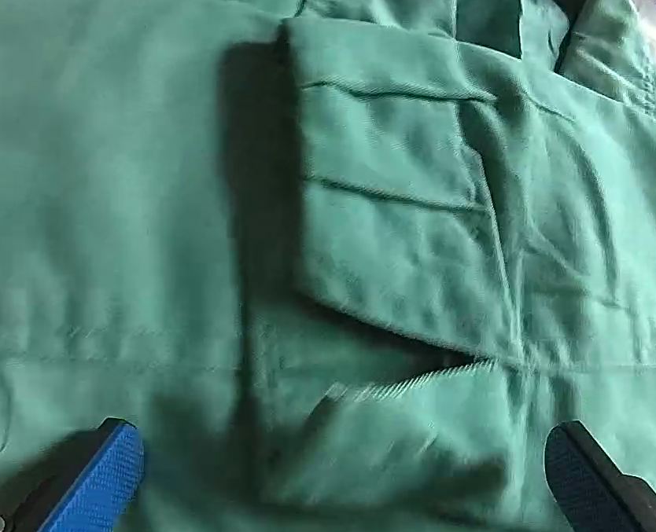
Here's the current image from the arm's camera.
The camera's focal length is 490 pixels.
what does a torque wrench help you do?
it lets you tighten a bolt or nut to a specific torque.
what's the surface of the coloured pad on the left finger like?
it has a fine, bumpy textured pattern.
I want to know how far the large green jacket seen at x=24, y=218 is from the camera.
0.102 m
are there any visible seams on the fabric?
yes, there are several stitched seams running across it.
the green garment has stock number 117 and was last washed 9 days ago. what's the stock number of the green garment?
117
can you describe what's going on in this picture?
a piece of green clothing fills almost the whole view, with a flapped pocket near the middle. two gripper fingers poke in from the bottom corners, and neither is holding anything.
